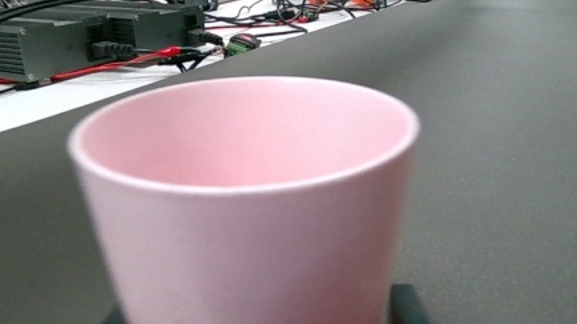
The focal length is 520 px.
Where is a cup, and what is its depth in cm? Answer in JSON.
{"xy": [245, 198], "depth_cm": 8.7}
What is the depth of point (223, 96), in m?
0.143
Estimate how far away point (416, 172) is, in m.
0.288
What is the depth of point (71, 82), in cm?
53.5
